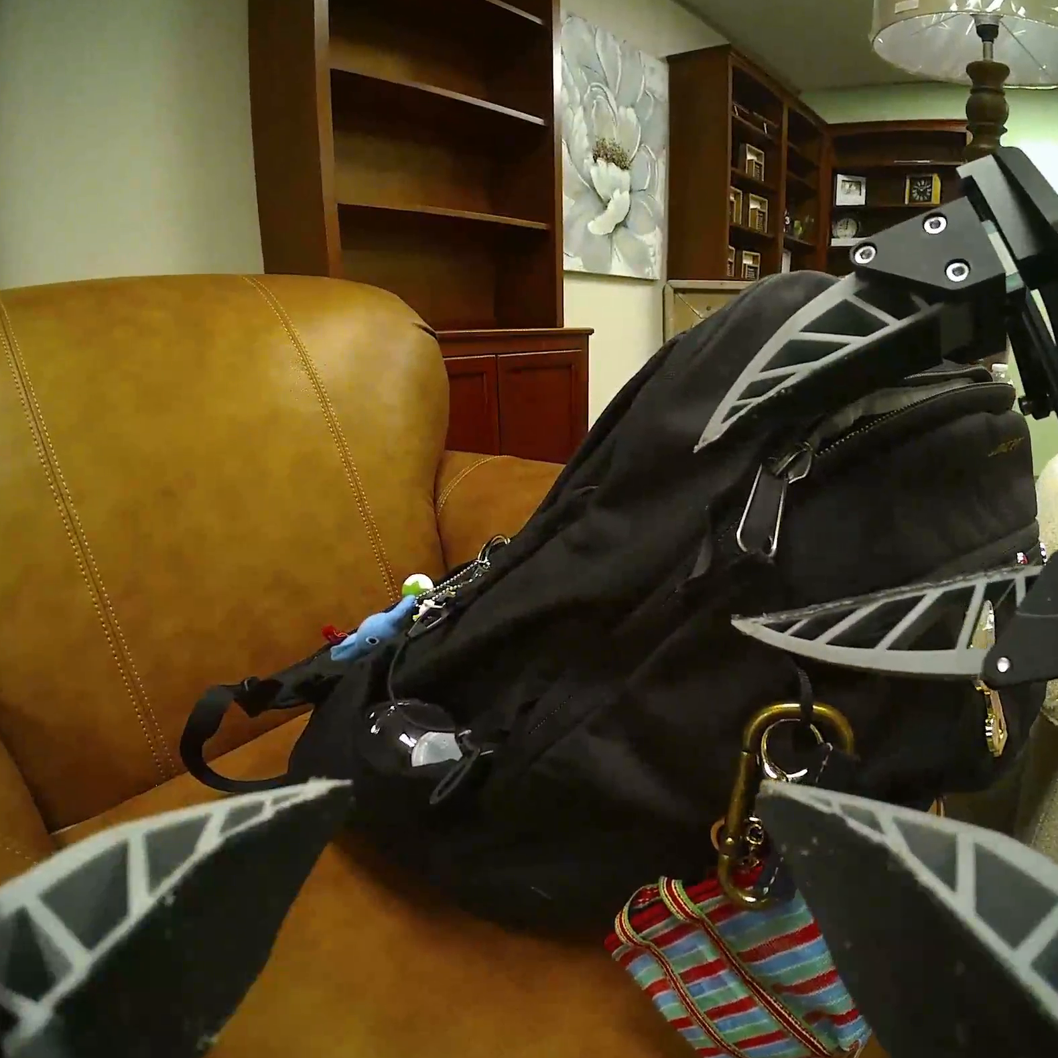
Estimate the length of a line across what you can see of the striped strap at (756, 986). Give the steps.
Real span ≈ 8.7 cm
Opposite edges: (661, 880), (820, 1057)
Apparent span = √((820 - 661)² + (1057 - 880)²) = 238 px
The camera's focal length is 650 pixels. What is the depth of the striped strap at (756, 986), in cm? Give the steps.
Depth = focal length × real span / apparent span = 650 × 8.7 / 238 = 23.8 cm
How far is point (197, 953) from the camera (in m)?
0.072
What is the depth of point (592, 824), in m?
0.272
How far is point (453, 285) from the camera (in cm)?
210.5
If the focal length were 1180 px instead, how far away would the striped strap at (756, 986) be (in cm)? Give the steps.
Depth = focal length × real span / apparent span = 1180 × 8.7 / 238 = 43.1 cm
